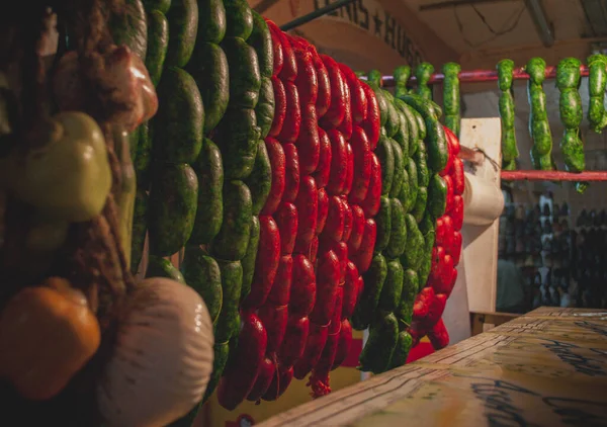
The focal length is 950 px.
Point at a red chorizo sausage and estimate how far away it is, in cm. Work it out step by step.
Pixel: (243, 363)
Endpoints: (228, 409), (258, 318)
Span in pixels = √((258 − 228)² + (409 − 318)²) = 96 px
Real span ≈ 12.9 cm
Depth = focal length × real span / span in pixels = 950 × 12.9 / 96 = 127.7 cm
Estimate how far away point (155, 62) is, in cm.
116.0
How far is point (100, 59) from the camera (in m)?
1.053
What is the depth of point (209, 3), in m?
1.220
